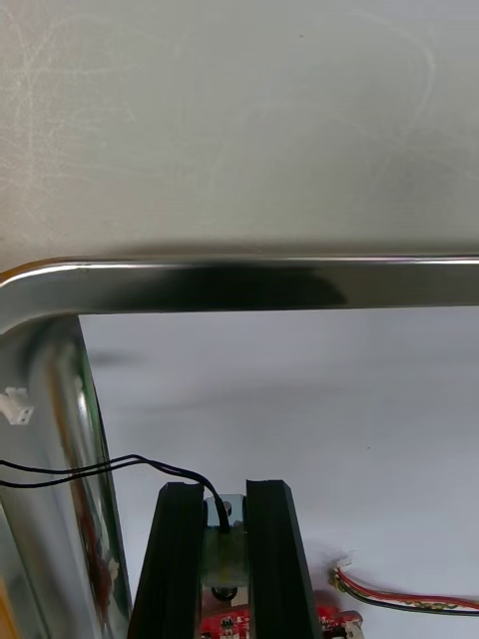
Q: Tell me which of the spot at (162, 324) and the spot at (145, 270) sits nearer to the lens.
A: I'd say the spot at (145, 270).
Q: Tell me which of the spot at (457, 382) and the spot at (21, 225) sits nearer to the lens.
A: I'd say the spot at (21, 225).
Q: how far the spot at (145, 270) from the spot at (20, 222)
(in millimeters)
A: They're about 48 mm apart.
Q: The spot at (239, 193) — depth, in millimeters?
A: 105 mm.
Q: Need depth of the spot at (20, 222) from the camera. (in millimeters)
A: That's 104 mm.
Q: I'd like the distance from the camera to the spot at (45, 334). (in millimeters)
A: About 105 mm.
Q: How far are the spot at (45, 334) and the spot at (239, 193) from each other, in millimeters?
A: About 65 mm.
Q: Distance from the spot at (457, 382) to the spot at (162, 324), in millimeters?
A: It's about 101 mm.
